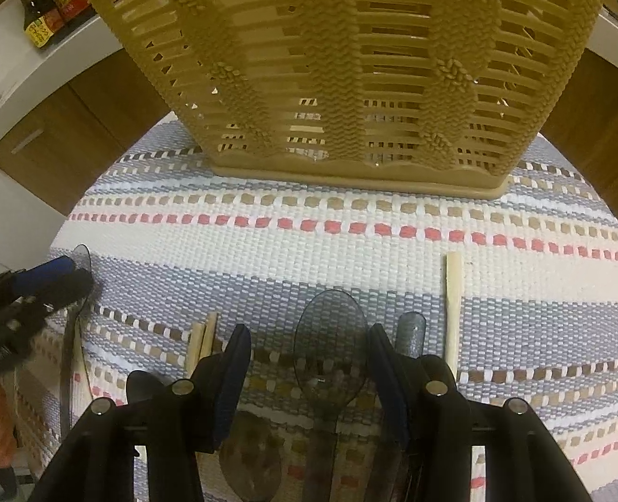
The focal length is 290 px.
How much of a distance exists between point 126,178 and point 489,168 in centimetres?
24.7

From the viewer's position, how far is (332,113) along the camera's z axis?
10.7 centimetres

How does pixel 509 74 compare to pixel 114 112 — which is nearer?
pixel 509 74

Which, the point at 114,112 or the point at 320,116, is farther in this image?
the point at 114,112

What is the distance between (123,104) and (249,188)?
0.28 metres

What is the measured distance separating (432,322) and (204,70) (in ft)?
0.48

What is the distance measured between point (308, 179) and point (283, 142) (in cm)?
2.9

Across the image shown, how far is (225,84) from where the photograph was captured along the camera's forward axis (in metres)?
0.10

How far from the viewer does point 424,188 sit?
14.0cm

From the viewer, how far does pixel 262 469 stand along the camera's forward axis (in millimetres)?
108

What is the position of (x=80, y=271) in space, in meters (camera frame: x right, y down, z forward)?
(-0.153, 0.012, 0.148)

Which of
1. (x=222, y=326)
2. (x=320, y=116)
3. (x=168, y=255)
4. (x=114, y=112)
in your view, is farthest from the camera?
(x=114, y=112)

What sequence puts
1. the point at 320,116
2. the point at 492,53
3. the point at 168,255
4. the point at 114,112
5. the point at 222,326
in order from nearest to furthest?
1. the point at 492,53
2. the point at 320,116
3. the point at 222,326
4. the point at 168,255
5. the point at 114,112

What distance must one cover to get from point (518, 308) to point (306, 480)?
0.435 ft

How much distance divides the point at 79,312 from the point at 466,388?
24.8 centimetres

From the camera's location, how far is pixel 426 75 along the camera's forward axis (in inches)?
3.12

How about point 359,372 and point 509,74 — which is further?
point 359,372

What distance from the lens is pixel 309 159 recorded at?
14.1 centimetres

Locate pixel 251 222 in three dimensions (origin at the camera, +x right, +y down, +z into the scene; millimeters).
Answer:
(-31, -16, 155)

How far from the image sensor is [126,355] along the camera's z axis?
141 millimetres

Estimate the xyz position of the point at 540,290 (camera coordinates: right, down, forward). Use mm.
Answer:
(120, 19, 113)

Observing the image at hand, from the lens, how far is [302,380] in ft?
0.40

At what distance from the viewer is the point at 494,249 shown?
4.96 inches
